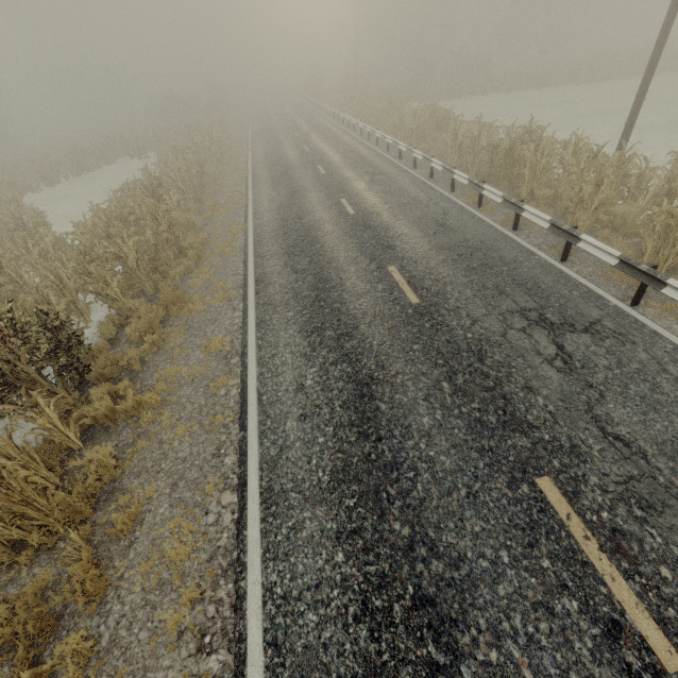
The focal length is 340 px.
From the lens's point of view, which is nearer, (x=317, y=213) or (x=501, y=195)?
(x=501, y=195)

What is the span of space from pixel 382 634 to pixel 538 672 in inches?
53.9

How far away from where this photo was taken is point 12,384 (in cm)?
624

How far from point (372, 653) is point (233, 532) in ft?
7.02

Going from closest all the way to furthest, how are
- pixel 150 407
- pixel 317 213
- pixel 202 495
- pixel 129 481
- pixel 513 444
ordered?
1. pixel 513 444
2. pixel 202 495
3. pixel 129 481
4. pixel 150 407
5. pixel 317 213

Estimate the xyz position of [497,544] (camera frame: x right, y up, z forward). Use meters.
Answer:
(1.74, -2.26, 3.74)

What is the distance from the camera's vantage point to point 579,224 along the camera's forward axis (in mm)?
8875

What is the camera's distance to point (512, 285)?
7454mm

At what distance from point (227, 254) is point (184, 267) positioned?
1427 millimetres

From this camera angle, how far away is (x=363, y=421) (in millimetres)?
5236

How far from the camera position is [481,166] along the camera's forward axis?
14.2 meters

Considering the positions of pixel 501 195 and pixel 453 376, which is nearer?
pixel 453 376

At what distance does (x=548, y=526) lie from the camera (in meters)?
3.80

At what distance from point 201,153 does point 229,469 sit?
24850 mm

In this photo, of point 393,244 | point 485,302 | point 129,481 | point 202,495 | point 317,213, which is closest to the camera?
point 202,495

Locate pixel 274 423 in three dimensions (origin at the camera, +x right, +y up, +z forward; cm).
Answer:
(-105, -136, 552)

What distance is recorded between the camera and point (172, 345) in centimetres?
781

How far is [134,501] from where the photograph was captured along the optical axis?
4919 millimetres

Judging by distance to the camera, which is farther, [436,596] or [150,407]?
[150,407]
